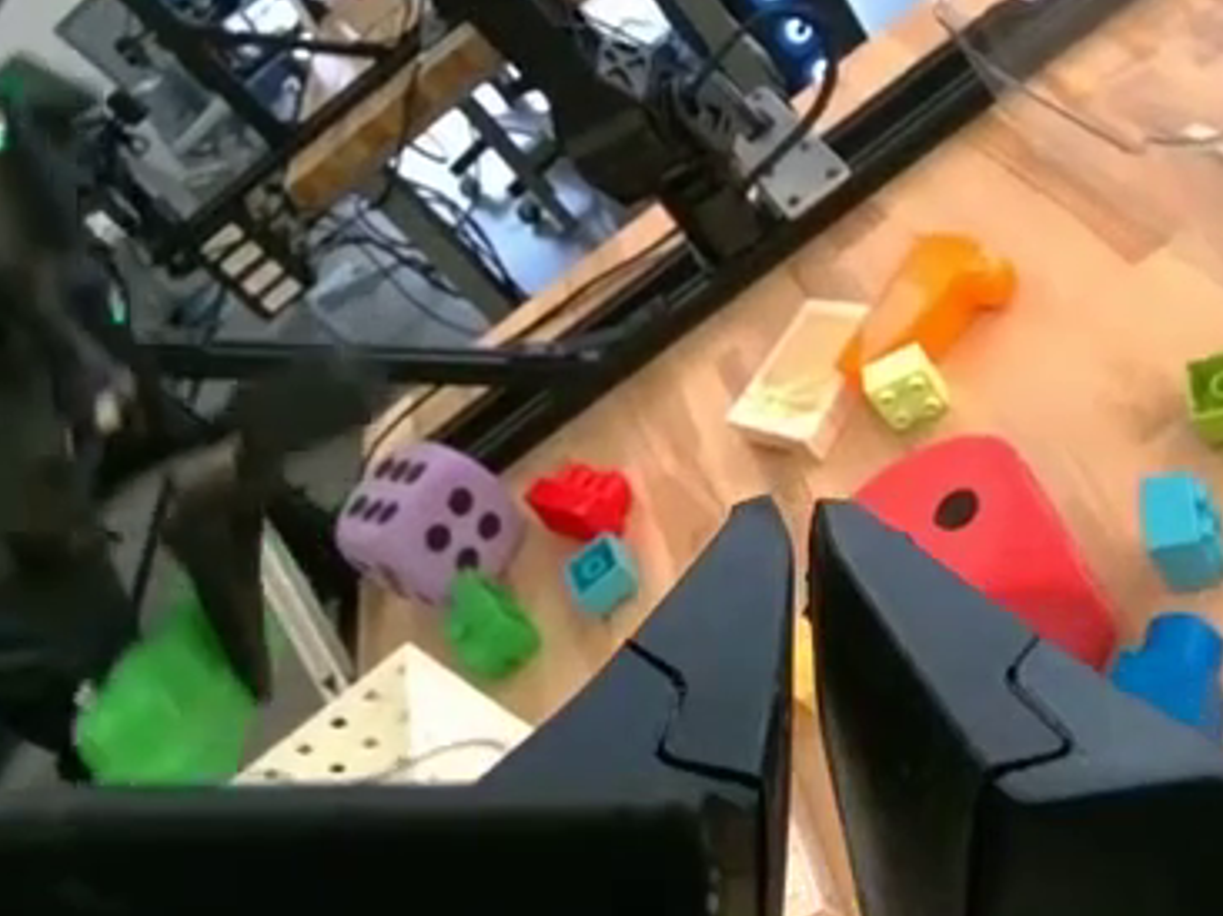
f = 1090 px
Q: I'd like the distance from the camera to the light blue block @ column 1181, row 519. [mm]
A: 397 mm
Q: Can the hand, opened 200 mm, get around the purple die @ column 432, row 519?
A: yes
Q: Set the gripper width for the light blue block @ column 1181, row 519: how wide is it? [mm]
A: 28 mm
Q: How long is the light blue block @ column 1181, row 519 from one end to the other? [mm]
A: 45 mm
